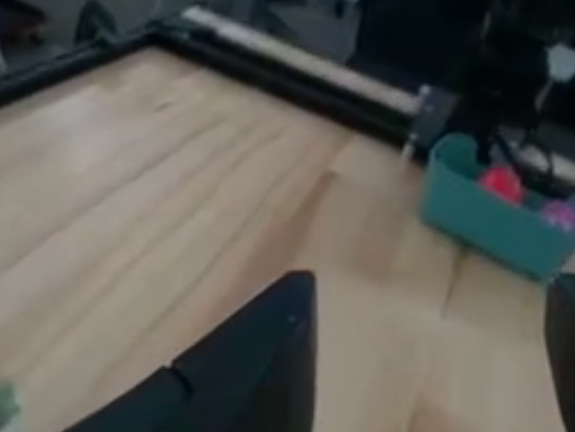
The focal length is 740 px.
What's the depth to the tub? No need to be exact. 61cm
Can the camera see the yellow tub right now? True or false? False
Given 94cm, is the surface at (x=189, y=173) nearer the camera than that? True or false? True
